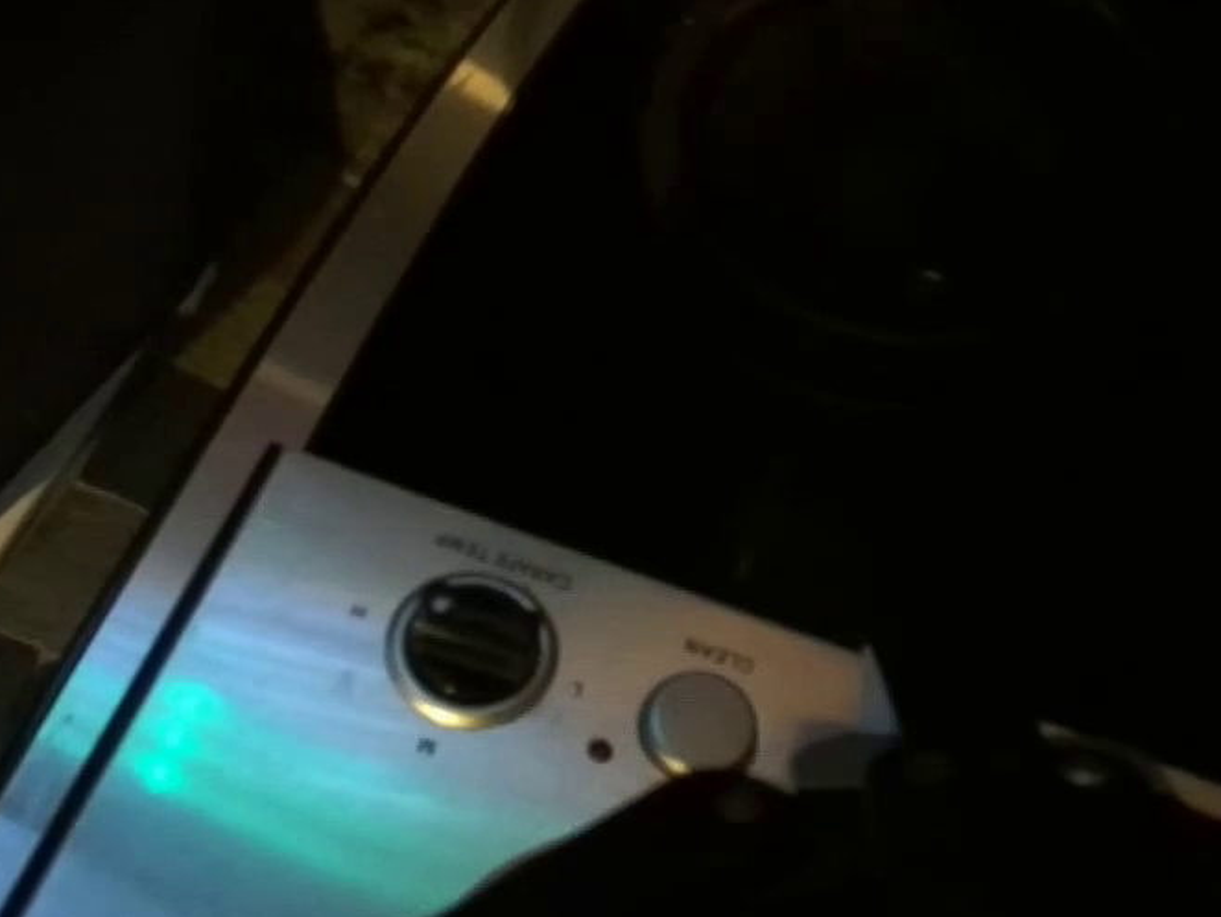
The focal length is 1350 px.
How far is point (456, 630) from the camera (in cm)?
16.2
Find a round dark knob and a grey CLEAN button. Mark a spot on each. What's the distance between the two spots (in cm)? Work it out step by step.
Round dark knob: pixel (473, 648), depth ≈ 16.2 cm
Grey CLEAN button: pixel (694, 713), depth ≈ 16.4 cm
Offset in the image plane ≈ 2.8 cm
Depth offset = 16.4 − 16.2 = 0.2 cm
Straight-line distance = √(offset in the image plane² + depth offset²) = √(2.8² + 0.2²) = 2.8 cm
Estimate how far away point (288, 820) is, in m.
0.152
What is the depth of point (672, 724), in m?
0.162
